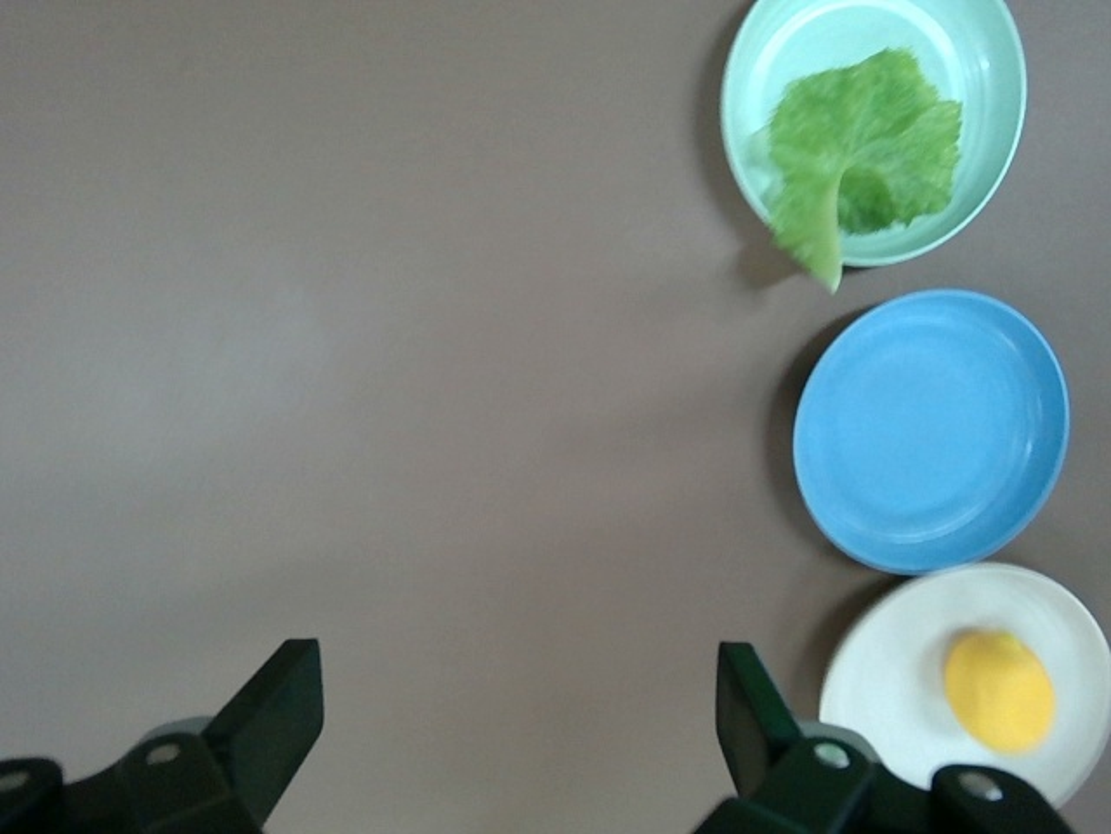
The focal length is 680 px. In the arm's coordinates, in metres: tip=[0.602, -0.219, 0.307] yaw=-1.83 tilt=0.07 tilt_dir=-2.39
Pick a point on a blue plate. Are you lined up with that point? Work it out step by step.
Blue plate: at (931, 421)
Where the gripper would land: (518, 459)
Gap right in the image ≈ 0.292 m
Gap up in the image ≈ 0.018 m
Image right, in the arm's axes = (cos(yaw), sin(yaw)) = (cos(-1.83), sin(-1.83)) = (-0.256, -0.967)
Image up, in the arm's axes = (-sin(yaw), cos(yaw)) = (0.967, -0.256)
Move = gap right · image right + gap up · image up = 0.292 · (-0.256, -0.967) + 0.018 · (0.967, -0.256) = (-0.057, -0.287) m
New position = tip + move = (0.602, -0.219) + (-0.057, -0.287) = (0.545, -0.506) m
Length of the move = √((-0.057)² + (-0.287)²) = 0.293 m
Lined up (within 0.02 m)? 0.293 ≥ 0.02, so no
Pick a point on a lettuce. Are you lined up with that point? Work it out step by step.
Lettuce: at (861, 134)
Where the gripper would land: (518, 459)
Gap right in the image ≈ 0.225 m
Gap up in the image ≈ 0.208 m
Image right, in the arm's axes = (cos(yaw), sin(yaw)) = (cos(-1.83), sin(-1.83)) = (-0.256, -0.967)
Image up, in the arm's axes = (-sin(yaw), cos(yaw)) = (0.967, -0.256)
Move = gap right · image right + gap up · image up = 0.225 · (-0.256, -0.967) + 0.208 · (0.967, -0.256) = (0.144, -0.271) m
New position = tip + move = (0.602, -0.219) + (0.144, -0.271) = (0.746, -0.490) m
Length of the move = √(0.144² + (-0.271)²) = 0.307 m
Lined up (within 0.02 m)? 0.307 ≥ 0.02, so no
